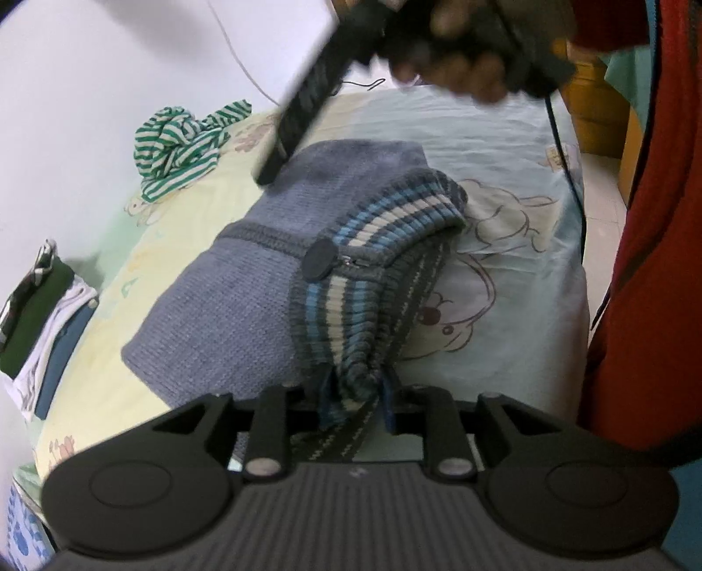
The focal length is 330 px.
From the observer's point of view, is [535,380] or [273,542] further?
[535,380]

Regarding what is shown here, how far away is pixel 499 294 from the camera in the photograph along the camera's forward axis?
0.665 ft

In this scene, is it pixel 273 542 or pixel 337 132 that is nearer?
pixel 273 542

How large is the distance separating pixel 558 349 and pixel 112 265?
2.043 feet

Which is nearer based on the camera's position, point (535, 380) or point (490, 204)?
point (535, 380)

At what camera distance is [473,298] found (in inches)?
8.18

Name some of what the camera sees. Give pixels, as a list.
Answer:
- sweater (228,281)

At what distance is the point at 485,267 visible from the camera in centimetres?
21.7

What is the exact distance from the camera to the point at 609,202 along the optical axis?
110.9 cm

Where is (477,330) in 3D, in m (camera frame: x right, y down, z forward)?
(0.072, 0.023, 0.195)

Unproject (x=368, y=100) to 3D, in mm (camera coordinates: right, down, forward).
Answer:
(10, -299, 444)

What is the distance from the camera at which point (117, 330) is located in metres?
0.333

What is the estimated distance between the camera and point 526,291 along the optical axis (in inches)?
7.74

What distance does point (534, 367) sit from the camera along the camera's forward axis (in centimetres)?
16.8

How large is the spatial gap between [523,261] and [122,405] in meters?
0.392

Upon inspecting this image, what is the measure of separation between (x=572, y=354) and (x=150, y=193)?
2.235ft

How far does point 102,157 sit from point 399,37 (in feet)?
2.365

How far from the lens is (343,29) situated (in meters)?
0.118
